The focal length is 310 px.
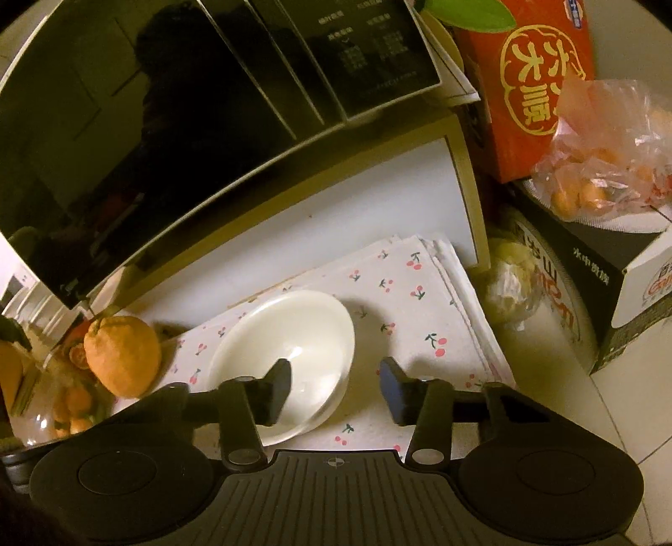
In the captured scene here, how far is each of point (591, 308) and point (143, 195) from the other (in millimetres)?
509

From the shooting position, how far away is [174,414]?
0.218ft

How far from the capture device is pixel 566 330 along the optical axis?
0.42 m

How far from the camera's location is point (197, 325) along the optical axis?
14.82 inches

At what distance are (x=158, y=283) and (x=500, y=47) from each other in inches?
20.05

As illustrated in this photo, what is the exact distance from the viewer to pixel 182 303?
0.35m

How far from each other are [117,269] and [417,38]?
1.074 feet

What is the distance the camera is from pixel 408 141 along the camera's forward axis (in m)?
0.26

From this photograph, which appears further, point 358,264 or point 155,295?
point 155,295

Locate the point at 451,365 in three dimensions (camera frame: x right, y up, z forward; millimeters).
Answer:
(70, -46, 179)

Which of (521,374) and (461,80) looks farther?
(521,374)

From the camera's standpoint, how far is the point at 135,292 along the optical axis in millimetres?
338

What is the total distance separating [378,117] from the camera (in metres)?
0.26

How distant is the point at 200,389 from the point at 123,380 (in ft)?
0.34

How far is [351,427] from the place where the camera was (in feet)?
0.60

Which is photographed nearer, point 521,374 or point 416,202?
point 416,202

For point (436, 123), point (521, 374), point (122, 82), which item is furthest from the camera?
point (521, 374)

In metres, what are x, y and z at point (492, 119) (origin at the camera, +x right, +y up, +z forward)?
(0.204, 0.225, 0.332)

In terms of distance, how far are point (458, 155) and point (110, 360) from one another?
1.361ft

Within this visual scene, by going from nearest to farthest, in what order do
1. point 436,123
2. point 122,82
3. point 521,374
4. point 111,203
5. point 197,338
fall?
1. point 122,82
2. point 111,203
3. point 436,123
4. point 197,338
5. point 521,374

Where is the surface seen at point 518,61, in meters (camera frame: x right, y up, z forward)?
(0.229, 0.289, 0.267)

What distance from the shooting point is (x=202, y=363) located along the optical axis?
0.30 metres

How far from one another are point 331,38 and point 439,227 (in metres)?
0.22
